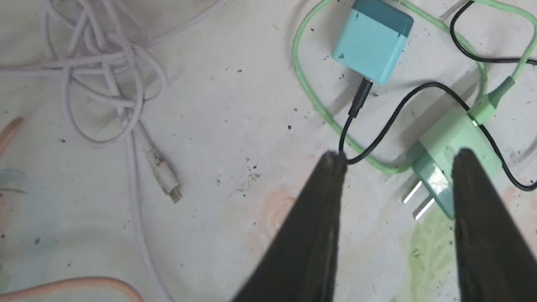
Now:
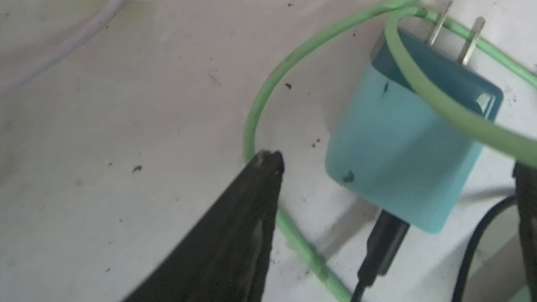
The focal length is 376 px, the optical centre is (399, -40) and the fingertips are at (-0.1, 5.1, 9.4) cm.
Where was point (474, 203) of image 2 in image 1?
[406, 87]
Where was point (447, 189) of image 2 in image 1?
[388, 60]
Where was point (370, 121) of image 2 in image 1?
[351, 31]
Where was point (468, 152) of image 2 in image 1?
[398, 41]
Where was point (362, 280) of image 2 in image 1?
[349, 114]
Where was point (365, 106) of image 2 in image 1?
[348, 25]
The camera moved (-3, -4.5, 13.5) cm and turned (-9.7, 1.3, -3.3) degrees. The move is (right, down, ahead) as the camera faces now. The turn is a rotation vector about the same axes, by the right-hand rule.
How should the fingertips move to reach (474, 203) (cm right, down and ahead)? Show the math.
Same point in image 1: (406, 87)
Lens distortion: small
Corrected for the turn = (406, 87) rotated by (9.7, -1.3, 3.3) degrees = (392, 19)
Parallax in y = 19 − 203 = -184 px
Pixels from centre = 19 − (-40) = 59 px
Depth = (focal length × move down − pixels from centre × move ahead) / parallax = (376 × (-4.5) − 59 × 13.5) / (-184) = (-1692 − 796.5) / (-184) = -2488.5 / (-184) = 13.5 cm
Right of the camera ≈ 2.7 cm
Down from the camera ≈ 8.2 cm
Offset = (right, down, depth) − fingertips = (2.7, 8.2, 13.5) − (-0.1, 5.1, 9.4) = (2.8, 3.1, 4.1) cm
Between the fingers? no
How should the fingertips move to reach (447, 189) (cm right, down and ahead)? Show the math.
Same point in image 1: (388, 60)
Lens distortion: small
Corrected for the turn = (388, 60) rotated by (9.7, -1.3, 3.3) degrees = (376, -7)
Parallax in y = -7 − 189 = -196 px
Pixels from centre = -7 − (-40) = 33 px
Depth = (focal length × move down − pixels from centre × move ahead) / parallax = (376 × (-4.5) − 33 × 13.5) / (-196) = (-1692 − 445.5) / (-196) = -2137.5 / (-196) = 10.9 cm
Right of the camera ≈ 1.4 cm
Down from the camera ≈ 6.2 cm
Offset = (right, down, depth) − fingertips = (1.4, 6.2, 10.9) − (-0.1, 5.1, 9.4) = (1.5, 1.1, 1.5) cm
Between the fingers? maybe
